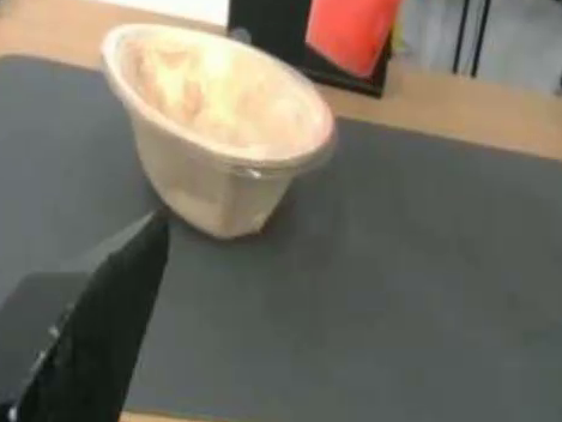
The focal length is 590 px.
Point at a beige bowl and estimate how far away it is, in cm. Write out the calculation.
Pixel: (229, 121)
Opposite edges: (116, 29), (287, 188)
Span in the image = √((287 - 116)² + (188 - 29)²) = 233 px
Real span ≈ 17.1 cm
Depth = focal length × real span / span in the image = 590 × 17.1 / 233 = 43.3 cm
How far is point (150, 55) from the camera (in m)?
0.462
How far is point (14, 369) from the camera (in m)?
0.080
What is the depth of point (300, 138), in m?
0.420
